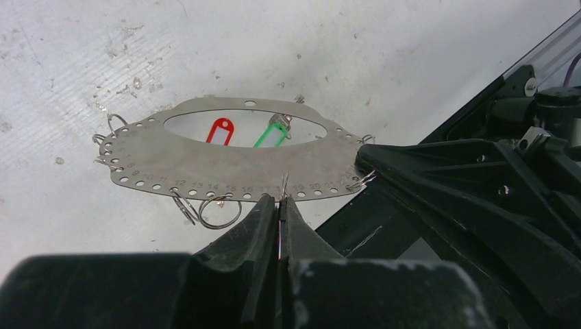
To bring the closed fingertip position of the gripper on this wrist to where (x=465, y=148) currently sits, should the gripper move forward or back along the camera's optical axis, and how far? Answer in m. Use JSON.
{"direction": "forward", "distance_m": 0.030}

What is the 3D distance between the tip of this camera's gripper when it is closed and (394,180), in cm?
6.9

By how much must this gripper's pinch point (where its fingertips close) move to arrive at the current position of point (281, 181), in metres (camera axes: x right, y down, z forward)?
(0.001, -0.009, 0.028)

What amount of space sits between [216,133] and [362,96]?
0.611 feet

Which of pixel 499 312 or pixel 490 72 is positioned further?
pixel 490 72

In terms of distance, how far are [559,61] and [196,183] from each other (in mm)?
630

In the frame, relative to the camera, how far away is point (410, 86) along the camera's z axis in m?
0.40

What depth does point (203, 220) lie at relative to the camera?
333mm

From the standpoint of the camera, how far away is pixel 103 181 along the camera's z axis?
0.29 m

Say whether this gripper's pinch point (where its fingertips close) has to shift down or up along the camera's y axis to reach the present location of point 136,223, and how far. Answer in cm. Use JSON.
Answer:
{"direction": "down", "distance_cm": 4.1}

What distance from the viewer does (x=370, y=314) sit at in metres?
0.03

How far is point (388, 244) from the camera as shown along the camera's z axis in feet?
1.45

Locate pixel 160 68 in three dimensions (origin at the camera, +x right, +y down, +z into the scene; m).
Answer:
(-0.124, -0.096, 0.285)

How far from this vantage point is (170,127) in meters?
0.30

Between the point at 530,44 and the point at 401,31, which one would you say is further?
the point at 530,44

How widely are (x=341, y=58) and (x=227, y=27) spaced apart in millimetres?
136

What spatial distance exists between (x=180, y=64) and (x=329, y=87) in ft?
0.55

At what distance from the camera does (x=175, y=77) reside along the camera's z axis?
0.29 m

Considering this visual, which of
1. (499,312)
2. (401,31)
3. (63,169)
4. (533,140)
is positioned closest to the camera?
(499,312)

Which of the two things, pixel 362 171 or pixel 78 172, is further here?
pixel 78 172

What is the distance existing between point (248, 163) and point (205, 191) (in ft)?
0.12

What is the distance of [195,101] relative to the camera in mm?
302

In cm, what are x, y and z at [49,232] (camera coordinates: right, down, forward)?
(-22.9, 6.2, 28.1)

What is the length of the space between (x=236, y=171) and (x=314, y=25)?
22.4cm

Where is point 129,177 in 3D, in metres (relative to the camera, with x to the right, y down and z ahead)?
(-0.095, 0.005, 0.177)

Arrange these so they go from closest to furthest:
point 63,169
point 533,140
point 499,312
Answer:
point 499,312
point 533,140
point 63,169

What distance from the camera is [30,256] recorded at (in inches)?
11.41
